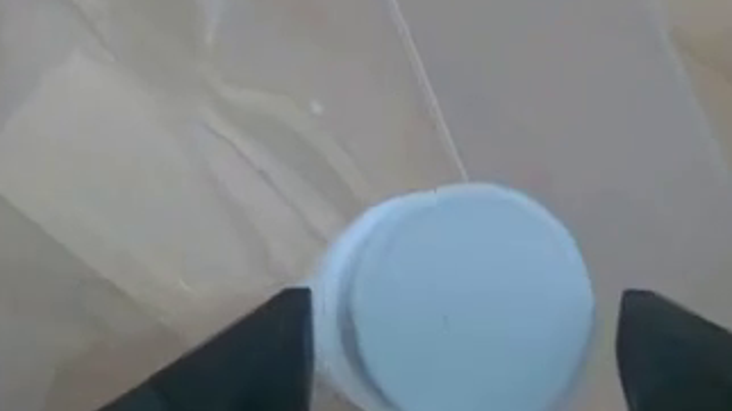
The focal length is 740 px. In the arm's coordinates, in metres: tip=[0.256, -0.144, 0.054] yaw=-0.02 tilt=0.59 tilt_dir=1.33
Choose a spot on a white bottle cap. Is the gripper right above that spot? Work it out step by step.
White bottle cap: pixel (453, 287)
Where the gripper would land: (468, 342)
Offset right in the image ≈ -0.004 m
Offset up in the image ≈ 0.007 m
Image right, in the arm's axes = (cos(yaw), sin(yaw)) = (cos(-0.02), sin(-0.02)) = (1.000, -0.020)
Image up, in the arm's axes = (-sin(yaw), cos(yaw)) = (0.020, 1.000)
Move = offset right × image right + offset up × image up = -0.004 × (1.000, -0.020) + 0.007 × (0.020, 1.000) = (-0.004, 0.007) m
Goal = tip + move = (0.256, -0.144) + (-0.004, 0.007) = (0.252, -0.137) m
Length of the move = √((-0.004)² + 0.007²) = 0.008 m
Lined up (within 0.02 m)? 0.008 < 0.02, so yes
